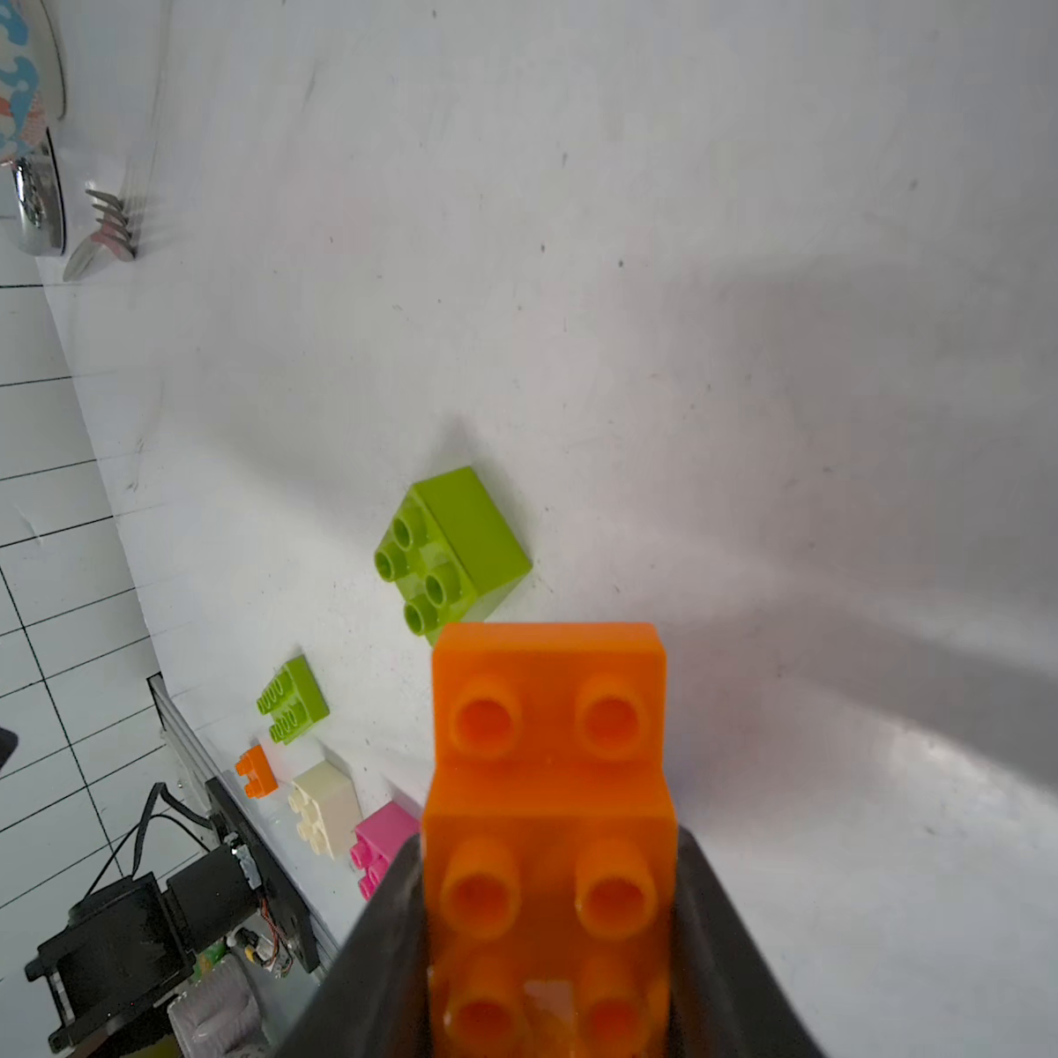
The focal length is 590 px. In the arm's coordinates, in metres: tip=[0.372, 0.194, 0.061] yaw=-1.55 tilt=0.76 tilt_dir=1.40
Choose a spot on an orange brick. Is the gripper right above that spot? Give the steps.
Orange brick: at (552, 733)
Going straight down, the gripper lands at: (701, 728)
Error right in the picture ≈ 0.002 m
Error up in the picture ≈ 0.026 m
Picture right, in the arm's axes = (cos(yaw), sin(yaw)) = (cos(-1.55), sin(-1.55)) = (0.021, -1.000)
Picture up, in the arm's axes = (-sin(yaw), cos(yaw)) = (1.000, 0.021)
Move = error right * picture right + error up * picture up = 0.002 * (0.021, -1.000) + 0.026 * (1.000, 0.021) = (0.026, -0.001) m
Target = tip + move = (0.372, 0.194) + (0.026, -0.001) = (0.398, 0.193) m
Length of the move = sqrt(0.026^2 + (-0.001)^2) = 0.026 m
Lined up (within 0.02 m)? 0.026 >= 0.02, so no
